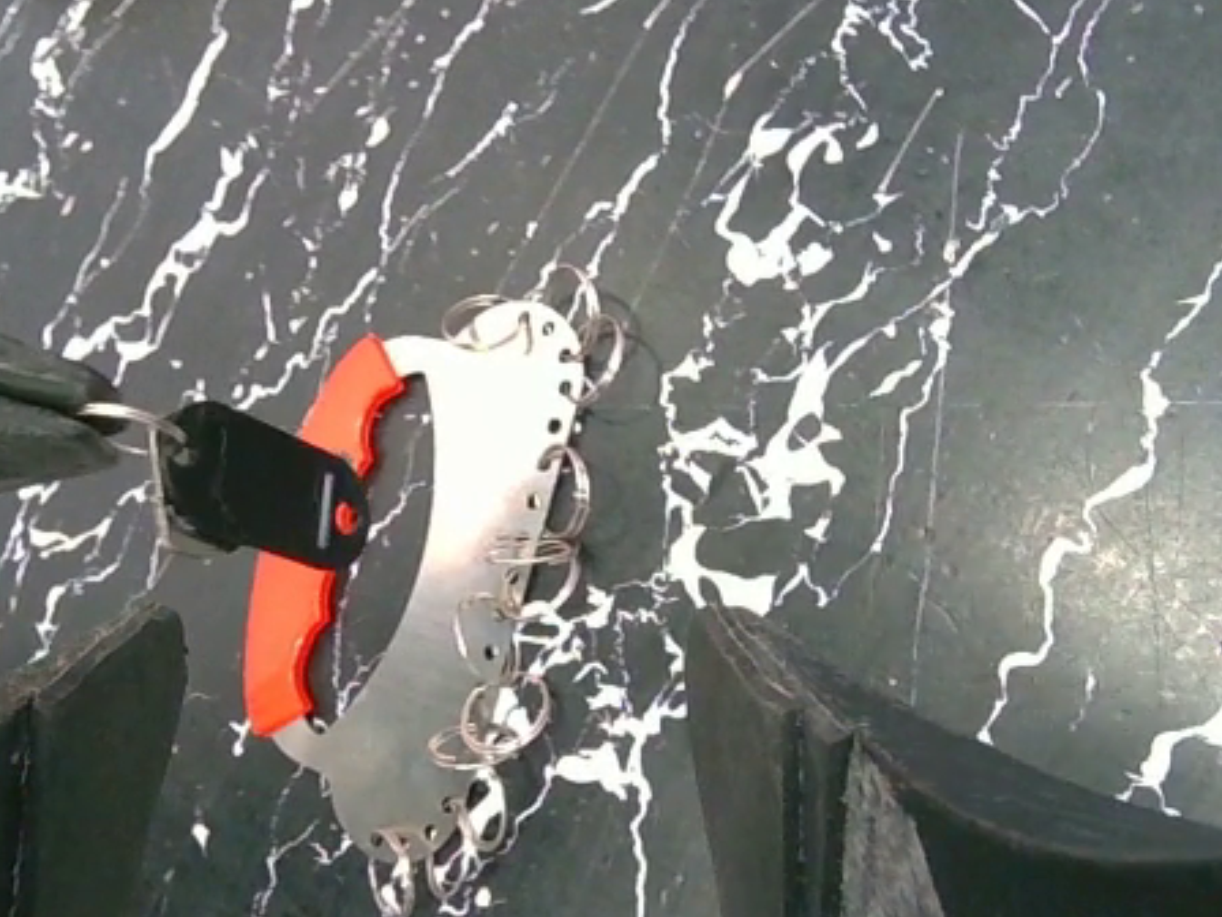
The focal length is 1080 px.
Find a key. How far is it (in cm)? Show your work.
Position in the image: (244, 484)
Opposite edges: (253, 547), (268, 425)
Apparent size = √((268 − 253)² + (547 − 425)²) = 123 px
Physical size ≈ 2.1 cm
Depth = focal length × physical size / apparent size = 1080 × 2.1 / 123 = 18.4 cm
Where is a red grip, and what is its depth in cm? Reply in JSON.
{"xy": [290, 612], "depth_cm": 30.6}
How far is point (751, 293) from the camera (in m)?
0.256
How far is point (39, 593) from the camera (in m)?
0.374
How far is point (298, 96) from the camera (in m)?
0.348
